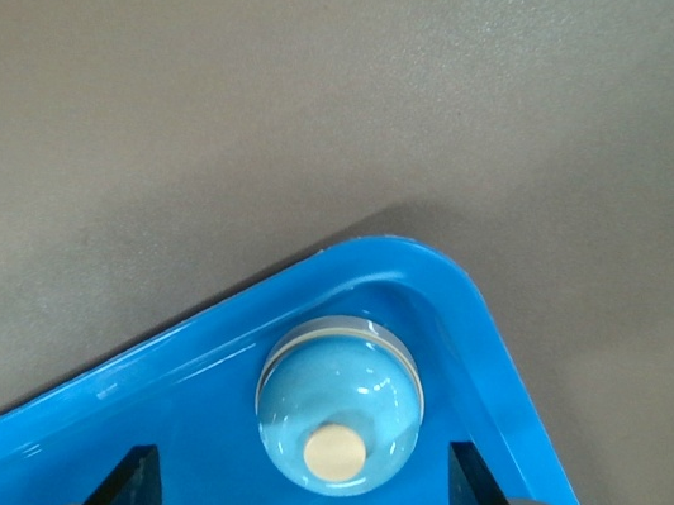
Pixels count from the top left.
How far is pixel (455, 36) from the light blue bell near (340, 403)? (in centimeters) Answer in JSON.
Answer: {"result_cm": 13.0}
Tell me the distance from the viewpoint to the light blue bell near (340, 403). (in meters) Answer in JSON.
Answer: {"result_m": 0.159}
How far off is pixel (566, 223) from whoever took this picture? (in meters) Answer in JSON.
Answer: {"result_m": 0.182}
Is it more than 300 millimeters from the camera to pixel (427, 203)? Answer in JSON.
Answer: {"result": false}
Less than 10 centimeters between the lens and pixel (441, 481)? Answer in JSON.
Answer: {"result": false}
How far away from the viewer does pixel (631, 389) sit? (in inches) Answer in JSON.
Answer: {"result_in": 7.6}
